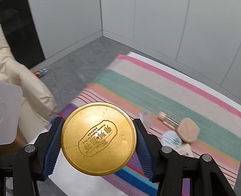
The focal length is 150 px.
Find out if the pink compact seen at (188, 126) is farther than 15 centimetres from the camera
yes
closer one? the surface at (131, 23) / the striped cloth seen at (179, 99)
striped cloth seen at (179, 99)
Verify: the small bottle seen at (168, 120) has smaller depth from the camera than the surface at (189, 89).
yes
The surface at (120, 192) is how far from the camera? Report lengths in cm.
28.1
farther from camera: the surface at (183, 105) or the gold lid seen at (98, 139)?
surface at (183, 105)
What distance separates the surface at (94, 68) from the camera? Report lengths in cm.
124.3
